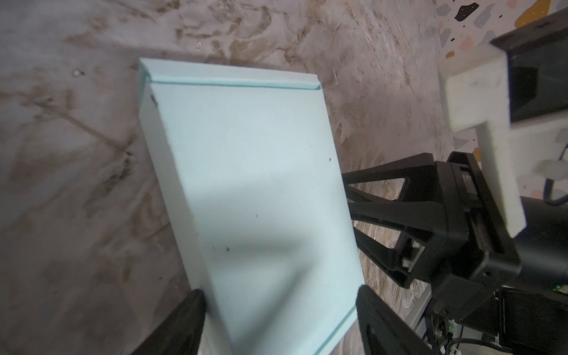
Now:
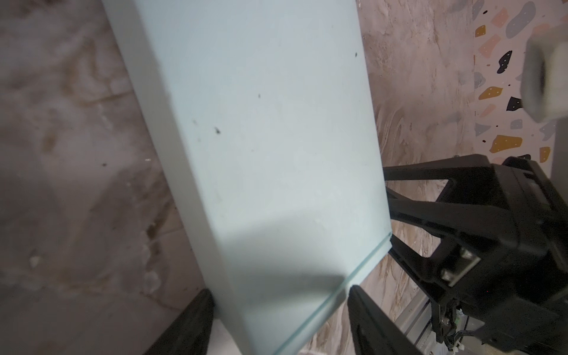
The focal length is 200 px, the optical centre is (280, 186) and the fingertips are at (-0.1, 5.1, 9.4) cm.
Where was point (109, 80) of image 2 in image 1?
[160, 216]
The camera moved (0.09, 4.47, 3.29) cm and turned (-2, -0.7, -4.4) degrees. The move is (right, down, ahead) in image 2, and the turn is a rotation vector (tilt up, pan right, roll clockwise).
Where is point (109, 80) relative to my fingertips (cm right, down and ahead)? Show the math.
Match in image 1: (160, 216)
Lens distortion: small
Corrected for the turn = (160, 216) rotated by (2, 0.7, 4.4) degrees = (162, 200)
Parallax in y = 200 - 80 = 120 px
Pixels from centre = 200 - 186 = 14 px
Depth = (focal length · move down - pixels from centre · move ahead) / parallax = (200 · 4.47 - 14 · 3.29) / 120 = (894 - 46.06) / 120 = 847.94 / 120 = 7.1 cm
Right of the camera ≈ -6.0 cm
Down from the camera ≈ -3.5 cm
Offset = (right, down, depth) - fingertips = (-6.0, -3.5, 7.1) - (-0.1, 5.1, 9.4) = (-5.9, -8.6, -2.3) cm
Between the fingers? no
